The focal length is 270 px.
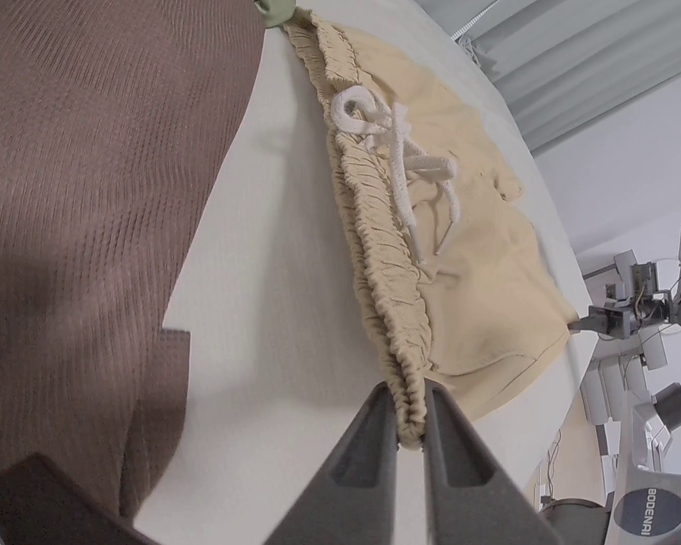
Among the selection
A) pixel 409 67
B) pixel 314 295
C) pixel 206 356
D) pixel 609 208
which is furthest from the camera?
pixel 609 208

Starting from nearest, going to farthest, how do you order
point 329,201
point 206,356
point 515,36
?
point 206,356 → point 329,201 → point 515,36

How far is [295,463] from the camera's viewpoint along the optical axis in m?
0.108

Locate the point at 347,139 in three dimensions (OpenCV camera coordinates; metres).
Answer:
(0.001, -0.070, 0.134)

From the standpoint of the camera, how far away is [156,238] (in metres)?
0.095

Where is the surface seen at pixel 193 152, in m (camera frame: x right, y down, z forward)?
(-0.068, -0.051, 0.111)

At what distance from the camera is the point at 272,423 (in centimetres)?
11.0

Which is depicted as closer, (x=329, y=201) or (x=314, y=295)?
(x=314, y=295)

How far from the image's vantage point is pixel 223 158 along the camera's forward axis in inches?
5.19

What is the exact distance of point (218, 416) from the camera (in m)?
0.100

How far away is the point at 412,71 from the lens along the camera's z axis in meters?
0.268

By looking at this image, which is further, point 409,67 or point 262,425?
point 409,67

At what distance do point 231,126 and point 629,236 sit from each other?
2602 mm

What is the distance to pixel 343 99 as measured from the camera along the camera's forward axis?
13.3cm

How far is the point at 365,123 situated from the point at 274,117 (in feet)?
0.222

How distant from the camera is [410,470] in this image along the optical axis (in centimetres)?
13.6

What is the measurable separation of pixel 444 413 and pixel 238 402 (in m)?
0.080

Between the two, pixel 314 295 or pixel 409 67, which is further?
pixel 409 67

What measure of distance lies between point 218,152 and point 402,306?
0.114 meters

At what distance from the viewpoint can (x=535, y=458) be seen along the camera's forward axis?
8.67 inches

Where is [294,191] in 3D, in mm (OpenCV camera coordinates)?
(-28, -47, 157)

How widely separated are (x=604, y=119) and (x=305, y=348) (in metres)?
2.524

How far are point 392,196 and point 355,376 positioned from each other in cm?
9.5
